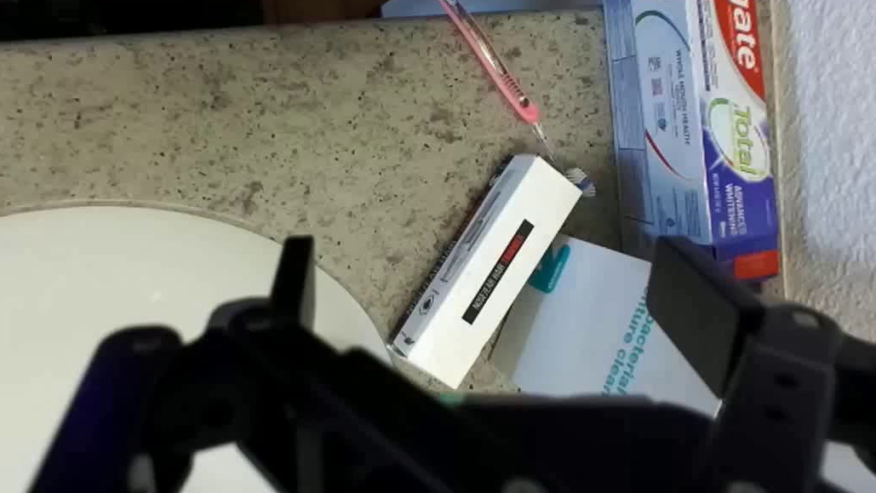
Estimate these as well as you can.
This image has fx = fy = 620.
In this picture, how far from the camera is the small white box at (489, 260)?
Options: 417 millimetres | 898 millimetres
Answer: 417 millimetres
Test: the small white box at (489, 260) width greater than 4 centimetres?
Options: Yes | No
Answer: Yes
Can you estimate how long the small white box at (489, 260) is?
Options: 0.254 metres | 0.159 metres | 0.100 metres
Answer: 0.159 metres
